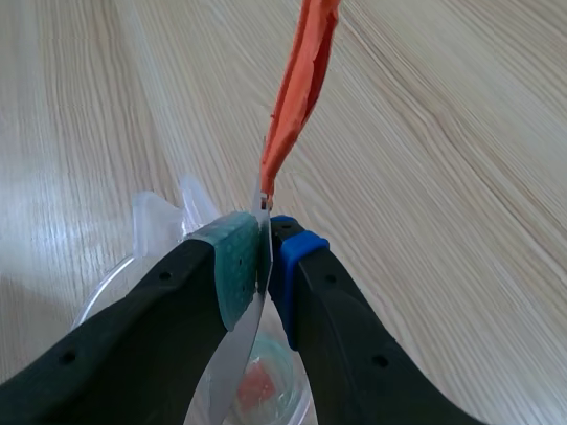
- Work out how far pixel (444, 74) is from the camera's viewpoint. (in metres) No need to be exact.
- The depth is 0.29 m.
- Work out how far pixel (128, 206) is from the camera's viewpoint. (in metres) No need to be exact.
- The depth is 0.29 m.
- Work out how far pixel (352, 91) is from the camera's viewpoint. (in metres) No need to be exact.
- The depth is 0.30 m.
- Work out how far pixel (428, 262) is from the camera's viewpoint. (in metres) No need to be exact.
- The depth is 0.23 m.
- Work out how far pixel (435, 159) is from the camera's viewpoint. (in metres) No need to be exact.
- The depth is 0.26 m.
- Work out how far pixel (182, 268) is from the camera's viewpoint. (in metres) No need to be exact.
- The depth is 0.09 m.
